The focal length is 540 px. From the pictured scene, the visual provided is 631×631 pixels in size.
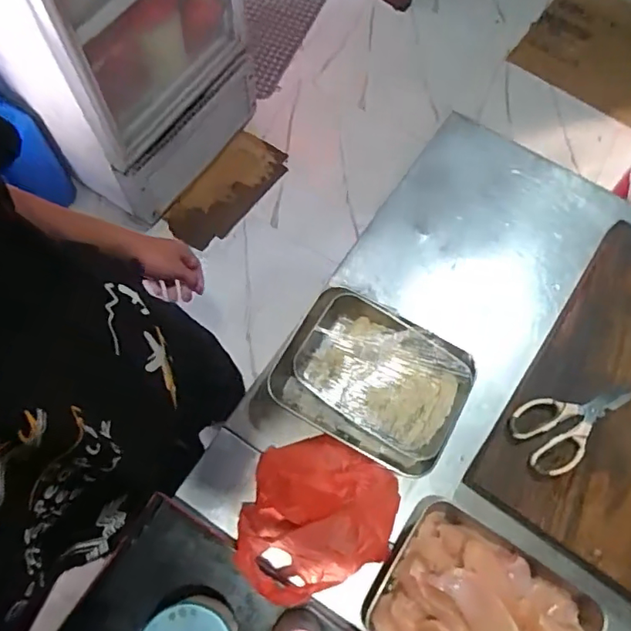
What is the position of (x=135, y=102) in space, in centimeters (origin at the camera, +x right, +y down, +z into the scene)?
(-49.0, -57.8, 146.7)

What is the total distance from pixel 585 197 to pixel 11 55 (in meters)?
1.253

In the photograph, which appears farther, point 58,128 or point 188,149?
point 188,149

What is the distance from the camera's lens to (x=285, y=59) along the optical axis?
210.9 cm

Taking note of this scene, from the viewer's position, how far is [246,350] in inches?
70.42

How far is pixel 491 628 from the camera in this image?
0.651 metres

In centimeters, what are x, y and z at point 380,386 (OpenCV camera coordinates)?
(9.1, 9.9, 75.0)

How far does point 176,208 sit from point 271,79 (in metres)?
0.639

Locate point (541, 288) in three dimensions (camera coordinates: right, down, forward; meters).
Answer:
(0.368, -0.043, 0.880)

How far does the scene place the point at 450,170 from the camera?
935 mm

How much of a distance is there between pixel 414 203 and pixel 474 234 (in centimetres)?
11.6

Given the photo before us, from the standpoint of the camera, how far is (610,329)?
2.680 ft

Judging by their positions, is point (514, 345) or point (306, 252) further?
point (306, 252)

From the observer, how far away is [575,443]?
0.736 m

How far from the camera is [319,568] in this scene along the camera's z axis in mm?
595

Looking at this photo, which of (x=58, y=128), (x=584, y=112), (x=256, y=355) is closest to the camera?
(x=58, y=128)

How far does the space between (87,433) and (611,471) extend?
675 mm

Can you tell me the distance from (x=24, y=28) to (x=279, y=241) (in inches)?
39.15

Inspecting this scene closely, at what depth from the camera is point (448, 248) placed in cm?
90.7

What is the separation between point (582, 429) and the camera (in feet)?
2.431

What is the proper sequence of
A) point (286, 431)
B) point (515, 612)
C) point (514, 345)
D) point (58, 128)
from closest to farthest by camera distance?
point (515, 612) < point (286, 431) < point (514, 345) < point (58, 128)

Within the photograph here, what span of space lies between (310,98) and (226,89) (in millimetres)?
426

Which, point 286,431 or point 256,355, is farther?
point 256,355
